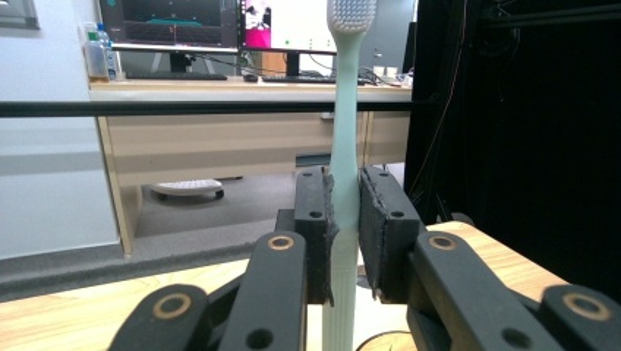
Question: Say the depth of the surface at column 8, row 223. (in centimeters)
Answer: Roughly 124.9cm

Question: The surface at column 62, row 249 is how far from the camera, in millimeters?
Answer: Roughly 1347mm

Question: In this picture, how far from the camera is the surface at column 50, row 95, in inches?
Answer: Roughly 44.0in

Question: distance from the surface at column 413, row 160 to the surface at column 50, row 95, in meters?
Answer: Roughly 1.484m

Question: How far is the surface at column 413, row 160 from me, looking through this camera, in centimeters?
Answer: Roughly 151.6cm

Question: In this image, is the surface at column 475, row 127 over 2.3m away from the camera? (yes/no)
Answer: No

